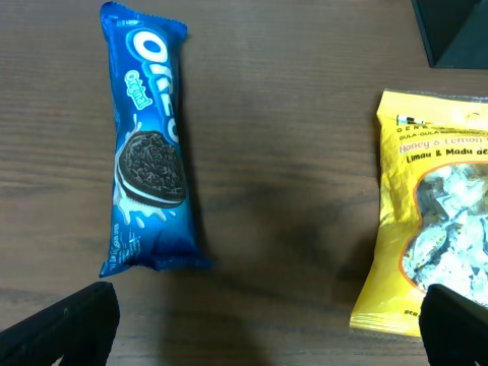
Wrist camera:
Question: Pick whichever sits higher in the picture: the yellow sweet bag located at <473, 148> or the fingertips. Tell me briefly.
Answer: The yellow sweet bag located at <473, 148> is higher in the picture.

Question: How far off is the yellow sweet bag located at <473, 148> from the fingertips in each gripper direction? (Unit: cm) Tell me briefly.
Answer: Approximately 11.4 centimetres to the right, 1.0 centimetres up and 9.9 centimetres forward.

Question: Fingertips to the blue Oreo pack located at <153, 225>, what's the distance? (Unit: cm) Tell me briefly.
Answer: approx 8.8 centimetres

